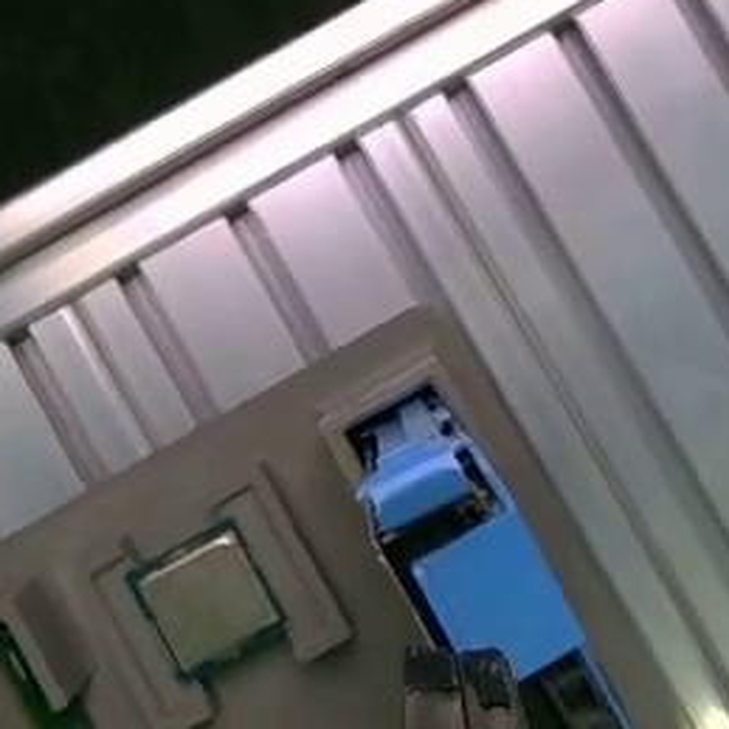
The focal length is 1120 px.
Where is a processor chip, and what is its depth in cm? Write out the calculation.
Location: (204, 592)
Opposite edges: (180, 550), (238, 660)
Size in the image = sqrt((238 - 180)^2 + (660 - 550)^2) = 124 px
Real size ≈ 3.7 cm
Distance = focal length * real size / size in the image = 1120 * 3.7 / 124 = 33.4 cm
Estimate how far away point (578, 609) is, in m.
0.341
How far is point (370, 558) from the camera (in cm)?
33.7
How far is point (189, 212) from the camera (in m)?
0.352
